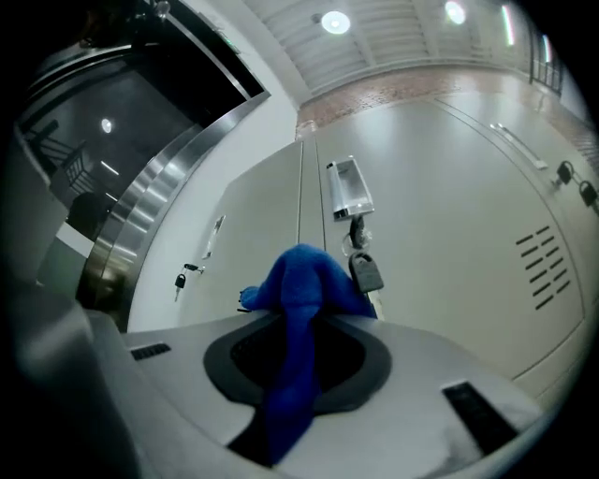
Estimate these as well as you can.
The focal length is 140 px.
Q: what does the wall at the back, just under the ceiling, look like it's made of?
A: reddish brick
Q: If I'm looking through this camera, how far away is the blue cloth at 300,290 in cm? Leave out the unit.
A: 9.0
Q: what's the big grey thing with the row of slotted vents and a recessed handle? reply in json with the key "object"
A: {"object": "cabinet"}
Q: camera to the surface at 275,204 distance pls
Give it in cm. Leave out the unit.
A: 21.9
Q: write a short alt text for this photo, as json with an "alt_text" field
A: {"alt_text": "fisheye view from a gripper with something soft and blue in front of grey cabinet doors with keys hanging from the locks"}
